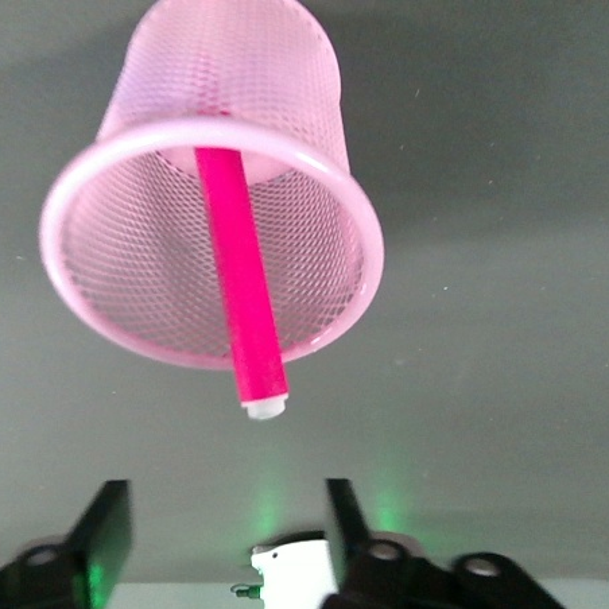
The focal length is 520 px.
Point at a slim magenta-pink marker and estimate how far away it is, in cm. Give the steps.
Pixel: (240, 289)
Endpoints: (221, 285), (266, 277)
Apparent size = sqrt((266 - 221)^2 + (285 - 277)^2) = 46 px
Real size ≈ 1.4 cm
Distance = focal length * real size / apparent size = 520 * 1.4 / 46 = 15.8 cm
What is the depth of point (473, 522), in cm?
57.7
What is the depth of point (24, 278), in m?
0.28
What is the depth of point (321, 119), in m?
0.14
